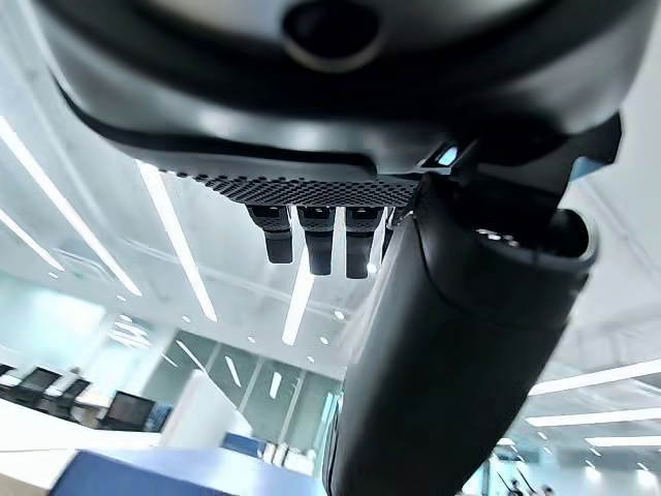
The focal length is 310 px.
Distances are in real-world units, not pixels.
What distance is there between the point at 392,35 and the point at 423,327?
4.9cm

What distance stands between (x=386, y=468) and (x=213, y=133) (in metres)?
0.081

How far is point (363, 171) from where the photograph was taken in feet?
0.209

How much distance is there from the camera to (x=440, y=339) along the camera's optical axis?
0.200ft

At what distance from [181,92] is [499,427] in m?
0.089

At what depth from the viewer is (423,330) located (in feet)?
0.203

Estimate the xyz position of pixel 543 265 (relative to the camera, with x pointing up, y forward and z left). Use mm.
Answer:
(-1, 52, -33)

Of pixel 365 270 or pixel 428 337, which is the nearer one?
pixel 428 337

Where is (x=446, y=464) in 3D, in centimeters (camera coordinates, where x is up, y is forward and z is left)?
(-4.6, 7.0, -2.3)

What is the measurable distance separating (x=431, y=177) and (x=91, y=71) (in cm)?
6.0

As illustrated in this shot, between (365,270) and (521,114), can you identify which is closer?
(521,114)

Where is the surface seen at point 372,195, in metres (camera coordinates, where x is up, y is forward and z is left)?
(0.017, 0.083, -0.008)

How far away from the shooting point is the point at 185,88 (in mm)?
50

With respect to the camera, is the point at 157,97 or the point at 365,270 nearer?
the point at 157,97

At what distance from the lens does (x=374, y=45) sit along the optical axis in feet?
0.150

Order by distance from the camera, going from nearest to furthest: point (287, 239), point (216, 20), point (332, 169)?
point (216, 20) → point (332, 169) → point (287, 239)

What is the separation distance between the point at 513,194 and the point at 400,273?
2.6 cm

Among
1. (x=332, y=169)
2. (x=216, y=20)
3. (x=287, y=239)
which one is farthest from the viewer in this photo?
(x=287, y=239)

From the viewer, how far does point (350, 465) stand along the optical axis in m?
0.078

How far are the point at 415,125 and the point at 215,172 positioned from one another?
1.75 inches

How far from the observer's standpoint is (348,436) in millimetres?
79

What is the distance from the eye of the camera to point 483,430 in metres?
0.067

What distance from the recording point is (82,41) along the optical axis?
4.5 centimetres
